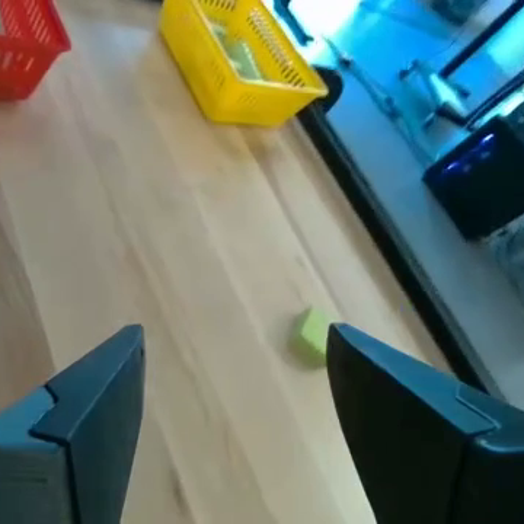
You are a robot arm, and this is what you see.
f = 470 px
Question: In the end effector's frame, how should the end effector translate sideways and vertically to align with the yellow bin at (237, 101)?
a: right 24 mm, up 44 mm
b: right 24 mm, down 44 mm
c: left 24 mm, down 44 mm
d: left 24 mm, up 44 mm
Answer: a

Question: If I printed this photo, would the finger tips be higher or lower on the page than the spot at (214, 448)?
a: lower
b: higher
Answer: b

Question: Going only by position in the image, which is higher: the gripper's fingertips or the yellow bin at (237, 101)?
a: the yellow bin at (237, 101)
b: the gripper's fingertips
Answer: a

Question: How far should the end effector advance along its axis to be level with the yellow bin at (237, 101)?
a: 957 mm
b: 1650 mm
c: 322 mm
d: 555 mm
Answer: c

